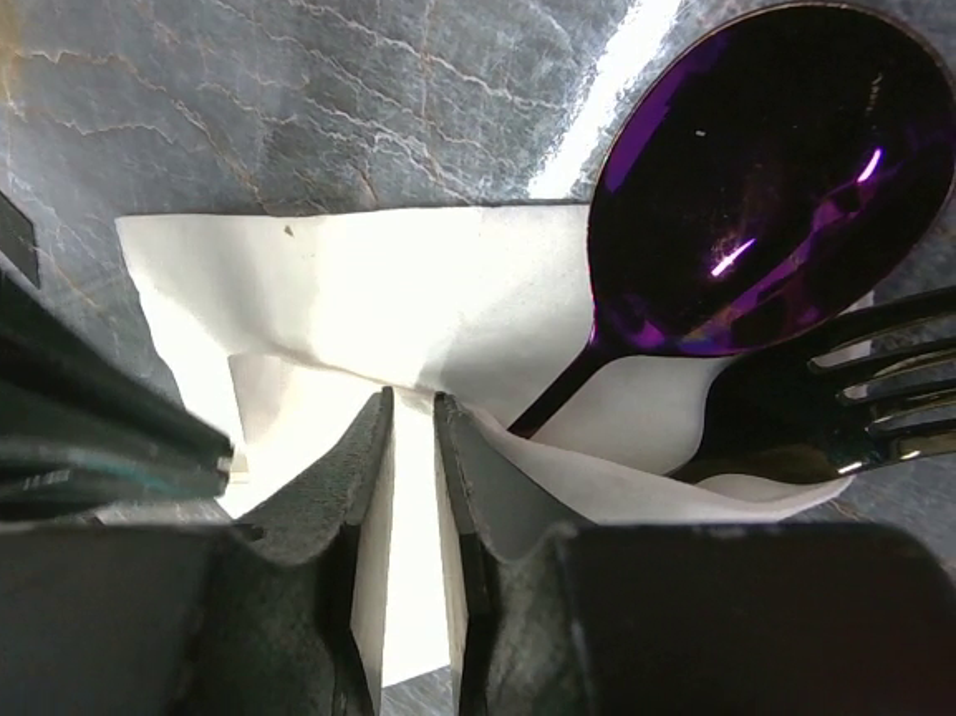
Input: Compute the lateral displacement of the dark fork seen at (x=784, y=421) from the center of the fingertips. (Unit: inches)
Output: 2.4in to the right
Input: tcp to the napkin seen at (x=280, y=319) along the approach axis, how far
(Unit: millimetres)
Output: 37mm
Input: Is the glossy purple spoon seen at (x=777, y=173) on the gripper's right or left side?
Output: right
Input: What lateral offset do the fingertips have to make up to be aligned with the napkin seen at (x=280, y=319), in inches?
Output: 1.5in to the left
